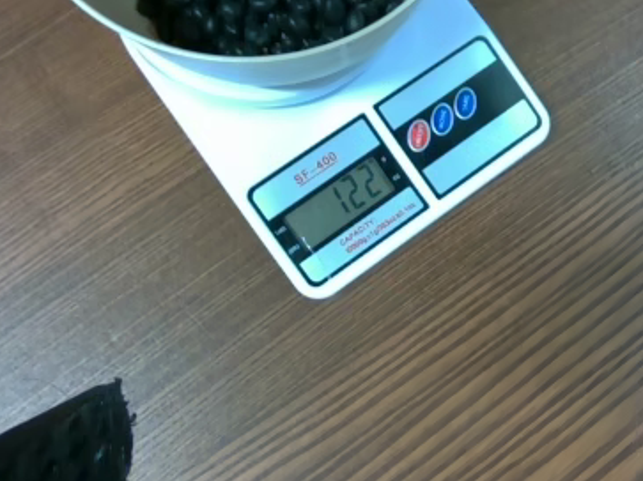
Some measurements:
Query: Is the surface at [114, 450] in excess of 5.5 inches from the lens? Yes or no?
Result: No.
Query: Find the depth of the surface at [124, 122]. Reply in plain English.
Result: The surface at [124, 122] lies at roughly 12 inches from the camera.
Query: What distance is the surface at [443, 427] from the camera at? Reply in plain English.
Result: The surface at [443, 427] is at a depth of 11 inches.
